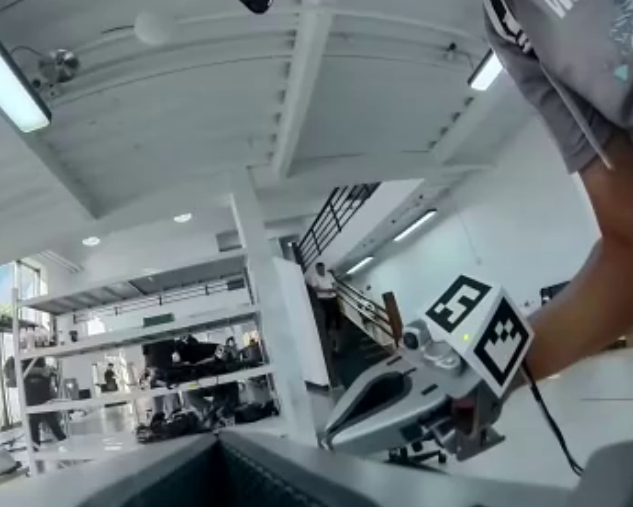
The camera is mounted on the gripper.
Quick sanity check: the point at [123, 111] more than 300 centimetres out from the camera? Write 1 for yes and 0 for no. 0
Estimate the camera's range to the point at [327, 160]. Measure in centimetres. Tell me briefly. Along the camera's viewing axis, the point at [327, 160] is 349.0 centimetres out.
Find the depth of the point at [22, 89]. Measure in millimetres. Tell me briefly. The depth of the point at [22, 89] is 808 millimetres.
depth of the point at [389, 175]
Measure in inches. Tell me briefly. The distance between the lens and the point at [389, 175] is 151.6 inches.
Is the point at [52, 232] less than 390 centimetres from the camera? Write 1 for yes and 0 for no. 1
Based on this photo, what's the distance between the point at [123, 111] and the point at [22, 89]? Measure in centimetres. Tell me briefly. Measured point to point, the point at [123, 111] and the point at [22, 89] are 87.1 centimetres apart.
